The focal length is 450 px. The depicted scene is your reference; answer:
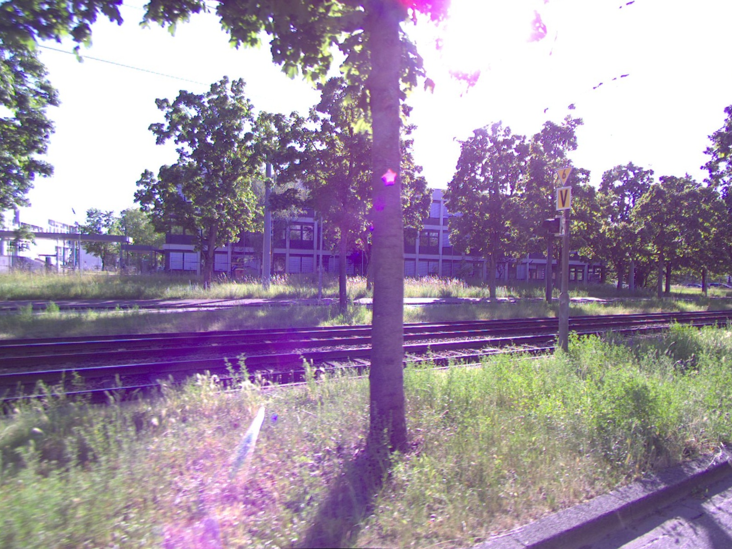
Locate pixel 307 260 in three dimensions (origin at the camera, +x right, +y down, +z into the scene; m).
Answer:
(-7.61, -1.82, 58.07)

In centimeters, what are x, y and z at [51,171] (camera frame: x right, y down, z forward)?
(-922, -291, 1276)

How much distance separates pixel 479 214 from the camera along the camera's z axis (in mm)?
40397

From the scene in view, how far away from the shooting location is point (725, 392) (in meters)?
5.30

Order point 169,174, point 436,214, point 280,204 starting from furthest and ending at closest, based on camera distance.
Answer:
point 436,214 > point 169,174 > point 280,204

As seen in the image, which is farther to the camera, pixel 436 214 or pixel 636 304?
pixel 436 214

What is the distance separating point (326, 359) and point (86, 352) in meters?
4.53

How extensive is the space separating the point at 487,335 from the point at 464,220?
28.3m

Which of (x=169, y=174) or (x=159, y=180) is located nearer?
(x=169, y=174)

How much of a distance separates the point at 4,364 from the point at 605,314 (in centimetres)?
2171

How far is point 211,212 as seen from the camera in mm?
23575

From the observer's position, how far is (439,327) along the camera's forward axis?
14952mm

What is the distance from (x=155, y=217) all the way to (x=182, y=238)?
2889cm

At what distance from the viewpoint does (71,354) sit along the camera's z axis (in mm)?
8074

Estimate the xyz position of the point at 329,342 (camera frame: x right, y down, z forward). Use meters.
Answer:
(-0.86, 1.53, 10.40)

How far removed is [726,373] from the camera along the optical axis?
5.94 metres

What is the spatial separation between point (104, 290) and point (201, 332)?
49.3ft

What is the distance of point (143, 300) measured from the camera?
2056cm

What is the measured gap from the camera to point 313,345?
10.1 meters

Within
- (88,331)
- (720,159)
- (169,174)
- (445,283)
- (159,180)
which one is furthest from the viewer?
(445,283)

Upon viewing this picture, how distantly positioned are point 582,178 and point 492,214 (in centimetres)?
1889

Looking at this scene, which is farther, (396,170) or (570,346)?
(570,346)

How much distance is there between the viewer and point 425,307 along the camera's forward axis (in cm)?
1724
